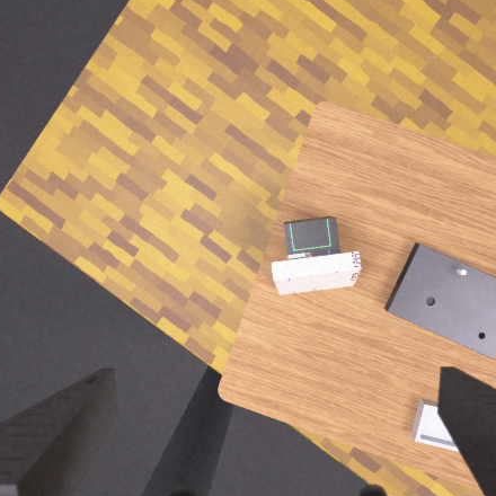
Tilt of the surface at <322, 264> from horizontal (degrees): 23°
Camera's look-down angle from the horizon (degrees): 82°
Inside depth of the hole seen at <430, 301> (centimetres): 0.6 cm
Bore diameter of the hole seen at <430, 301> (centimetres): 1.0 cm
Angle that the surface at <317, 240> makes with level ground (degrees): 0°
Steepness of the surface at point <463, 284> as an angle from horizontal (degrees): 0°
